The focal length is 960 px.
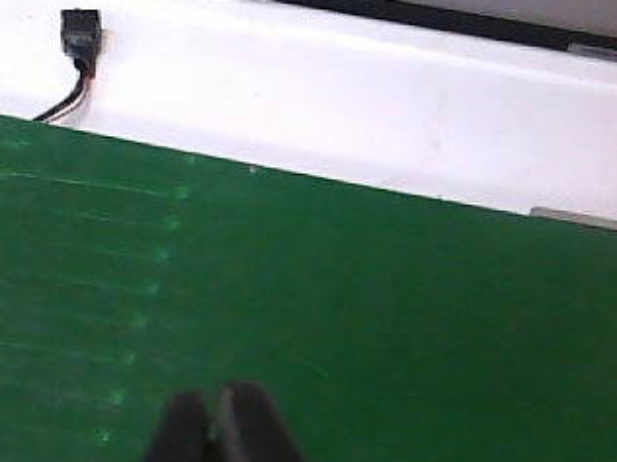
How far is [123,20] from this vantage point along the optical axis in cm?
52.1

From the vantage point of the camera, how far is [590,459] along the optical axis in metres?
0.321

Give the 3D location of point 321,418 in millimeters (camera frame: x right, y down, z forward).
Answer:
(4, 61, 319)

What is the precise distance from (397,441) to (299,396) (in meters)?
0.034

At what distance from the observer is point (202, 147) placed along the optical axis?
47.3 centimetres

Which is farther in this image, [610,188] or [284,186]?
[610,188]

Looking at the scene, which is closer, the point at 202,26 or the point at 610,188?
the point at 610,188

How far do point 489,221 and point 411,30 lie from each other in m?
0.194

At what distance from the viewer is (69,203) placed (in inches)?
14.16

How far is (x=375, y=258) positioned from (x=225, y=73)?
0.611 feet

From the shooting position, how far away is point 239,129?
1.580ft

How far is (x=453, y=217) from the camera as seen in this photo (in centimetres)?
37.1

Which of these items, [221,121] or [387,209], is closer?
[387,209]

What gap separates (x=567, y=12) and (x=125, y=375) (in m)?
0.327

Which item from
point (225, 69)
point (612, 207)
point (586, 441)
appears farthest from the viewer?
point (225, 69)

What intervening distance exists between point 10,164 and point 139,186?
5.2 centimetres

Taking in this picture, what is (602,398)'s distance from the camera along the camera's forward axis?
13.16 inches

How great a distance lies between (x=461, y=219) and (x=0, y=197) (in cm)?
17.5

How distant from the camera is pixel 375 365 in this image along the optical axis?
1.092ft

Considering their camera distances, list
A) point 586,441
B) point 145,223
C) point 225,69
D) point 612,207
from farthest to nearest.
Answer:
1. point 225,69
2. point 612,207
3. point 145,223
4. point 586,441

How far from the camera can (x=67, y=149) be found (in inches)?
14.72

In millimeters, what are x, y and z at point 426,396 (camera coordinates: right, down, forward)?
(39, 55, 328)

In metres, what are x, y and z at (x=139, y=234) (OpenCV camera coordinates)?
(-0.063, 0.002, 0.355)
